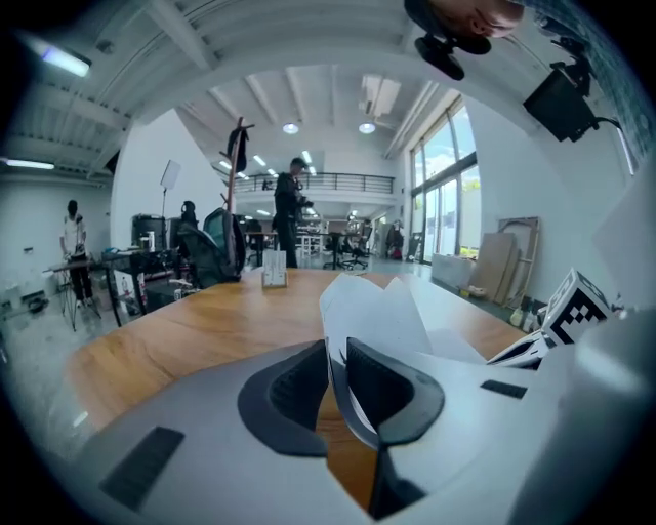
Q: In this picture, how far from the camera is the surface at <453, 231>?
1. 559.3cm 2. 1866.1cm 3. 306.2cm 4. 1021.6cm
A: 3.
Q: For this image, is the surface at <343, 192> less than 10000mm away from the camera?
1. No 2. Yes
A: 2.
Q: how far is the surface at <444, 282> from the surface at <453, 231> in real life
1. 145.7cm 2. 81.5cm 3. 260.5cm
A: 1.
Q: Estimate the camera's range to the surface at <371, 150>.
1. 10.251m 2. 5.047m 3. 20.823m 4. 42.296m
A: 2.
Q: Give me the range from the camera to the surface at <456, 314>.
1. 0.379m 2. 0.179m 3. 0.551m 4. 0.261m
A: 1.
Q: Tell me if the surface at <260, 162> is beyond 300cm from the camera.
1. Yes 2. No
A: 1.
